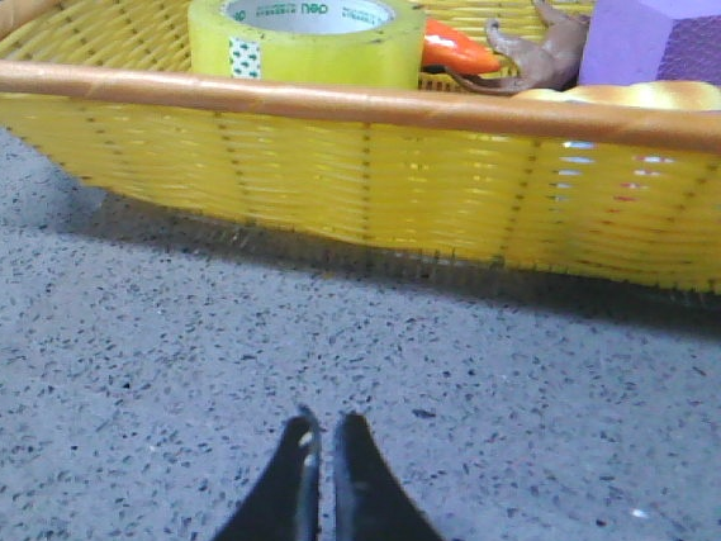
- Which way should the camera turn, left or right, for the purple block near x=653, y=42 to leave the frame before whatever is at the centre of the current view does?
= left
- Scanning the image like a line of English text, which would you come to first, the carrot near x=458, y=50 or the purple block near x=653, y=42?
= the carrot
